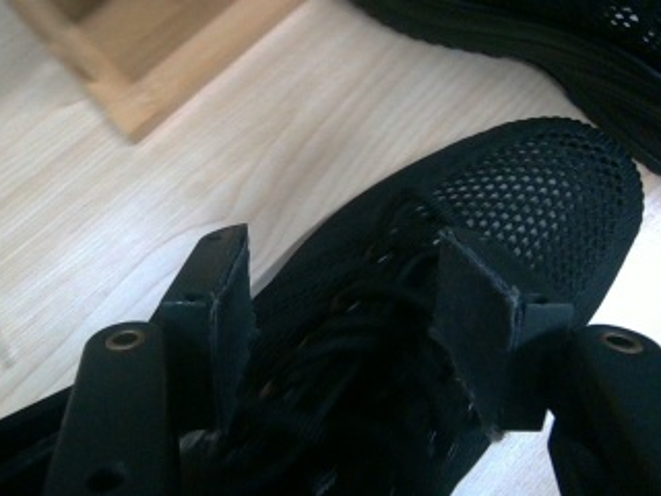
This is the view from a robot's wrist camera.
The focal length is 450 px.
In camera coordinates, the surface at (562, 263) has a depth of 17.3 centimeters.
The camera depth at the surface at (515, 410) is 8.0 centimeters.
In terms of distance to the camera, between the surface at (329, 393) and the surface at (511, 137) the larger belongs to the surface at (511, 137).
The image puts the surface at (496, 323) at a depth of 8.1 centimeters.
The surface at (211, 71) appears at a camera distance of 22.6 centimeters.
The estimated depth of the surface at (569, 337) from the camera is 7.6 centimeters.
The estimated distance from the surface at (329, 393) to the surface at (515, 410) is 6.4 centimeters.
